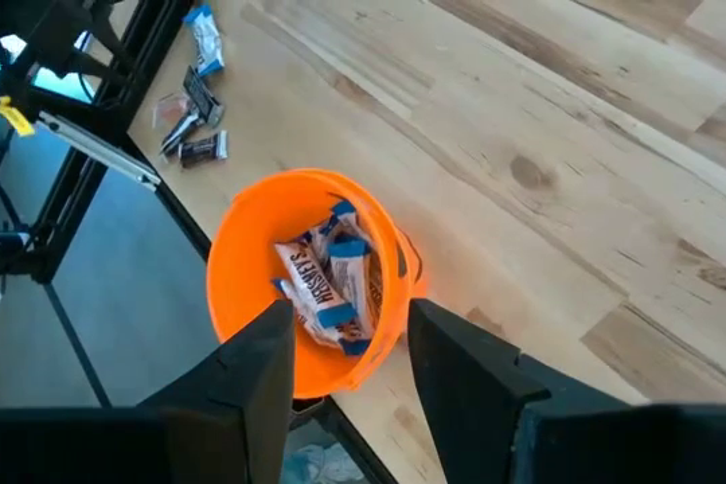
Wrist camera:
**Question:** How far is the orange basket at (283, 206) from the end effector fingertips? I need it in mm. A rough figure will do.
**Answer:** 233 mm

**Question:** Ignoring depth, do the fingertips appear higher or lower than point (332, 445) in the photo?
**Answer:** higher

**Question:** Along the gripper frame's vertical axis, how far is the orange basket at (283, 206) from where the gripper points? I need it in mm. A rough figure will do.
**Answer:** down by 36 mm

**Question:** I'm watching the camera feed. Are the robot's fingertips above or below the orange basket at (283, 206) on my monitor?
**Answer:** below

